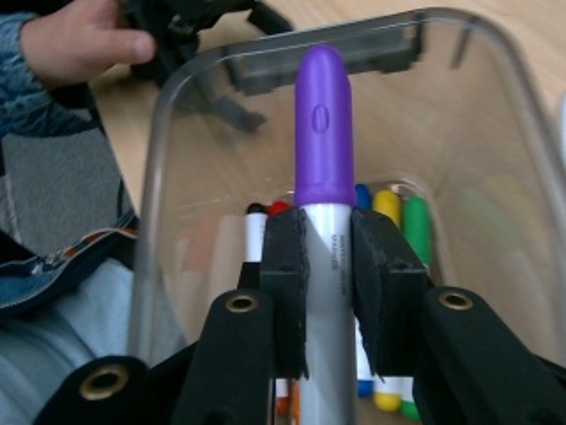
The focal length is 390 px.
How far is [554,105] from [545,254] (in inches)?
7.81

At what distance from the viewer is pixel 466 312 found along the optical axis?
0.216 feet

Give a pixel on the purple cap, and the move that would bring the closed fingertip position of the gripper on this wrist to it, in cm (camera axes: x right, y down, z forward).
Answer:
(324,133), offset (-0.1, -2.9, -0.3)

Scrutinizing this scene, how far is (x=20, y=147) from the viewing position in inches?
47.58

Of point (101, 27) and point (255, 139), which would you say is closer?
point (255, 139)

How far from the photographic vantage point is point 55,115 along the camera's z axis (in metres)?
0.346

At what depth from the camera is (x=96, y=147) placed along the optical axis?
1149mm

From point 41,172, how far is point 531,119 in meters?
1.295

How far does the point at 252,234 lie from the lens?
25.0cm

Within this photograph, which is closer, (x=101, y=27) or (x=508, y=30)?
(x=101, y=27)

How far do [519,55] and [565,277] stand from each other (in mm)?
91

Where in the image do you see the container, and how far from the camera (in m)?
(151, 177), 0.170 m

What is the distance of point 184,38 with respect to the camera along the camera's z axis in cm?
28.4

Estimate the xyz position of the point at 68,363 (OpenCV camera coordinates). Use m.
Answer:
(-0.171, 0.121, 0.310)

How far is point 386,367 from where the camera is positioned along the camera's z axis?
0.077 m

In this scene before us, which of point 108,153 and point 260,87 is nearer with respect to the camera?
point 260,87

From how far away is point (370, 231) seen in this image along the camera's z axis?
88 millimetres

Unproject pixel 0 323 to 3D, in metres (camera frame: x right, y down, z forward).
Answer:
(-0.226, 0.089, 0.313)

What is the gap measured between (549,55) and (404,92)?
175 millimetres
